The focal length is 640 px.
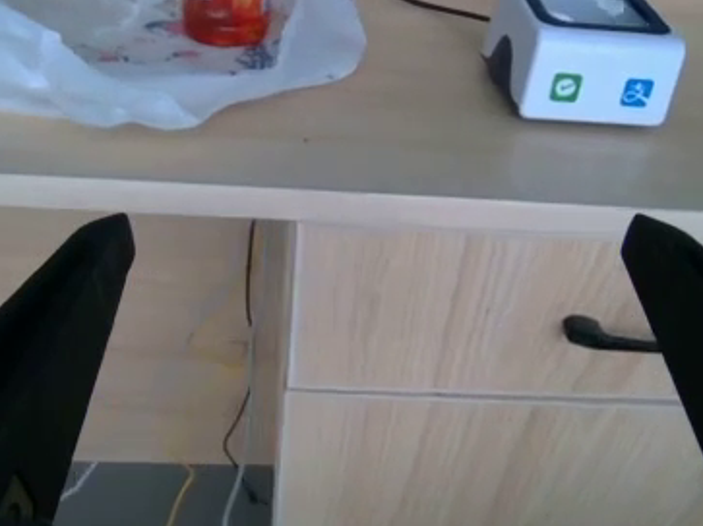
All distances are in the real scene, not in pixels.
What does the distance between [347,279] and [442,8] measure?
0.347 m

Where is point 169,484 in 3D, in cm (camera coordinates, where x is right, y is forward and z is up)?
(-34.2, 120.0, -42.1)

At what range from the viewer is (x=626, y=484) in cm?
50.3

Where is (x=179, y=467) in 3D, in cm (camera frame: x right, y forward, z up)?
(-32.9, 122.2, -39.5)

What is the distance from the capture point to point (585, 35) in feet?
1.272

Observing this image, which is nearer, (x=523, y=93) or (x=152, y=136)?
(x=152, y=136)

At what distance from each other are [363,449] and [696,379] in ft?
1.228

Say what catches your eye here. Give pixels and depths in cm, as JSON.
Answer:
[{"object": "scanner", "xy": [580, 47], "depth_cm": 38.7}]

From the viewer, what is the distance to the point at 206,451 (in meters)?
1.220

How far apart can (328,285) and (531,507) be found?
0.939 feet

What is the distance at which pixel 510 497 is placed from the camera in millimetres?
507

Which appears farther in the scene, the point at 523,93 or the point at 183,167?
the point at 523,93

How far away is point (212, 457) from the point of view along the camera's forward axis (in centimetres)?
123.6

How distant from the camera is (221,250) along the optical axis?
0.922m

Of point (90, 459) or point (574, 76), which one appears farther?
point (90, 459)

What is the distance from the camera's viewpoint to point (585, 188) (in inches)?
13.76

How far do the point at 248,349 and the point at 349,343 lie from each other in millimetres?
679

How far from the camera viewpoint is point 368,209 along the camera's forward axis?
329mm
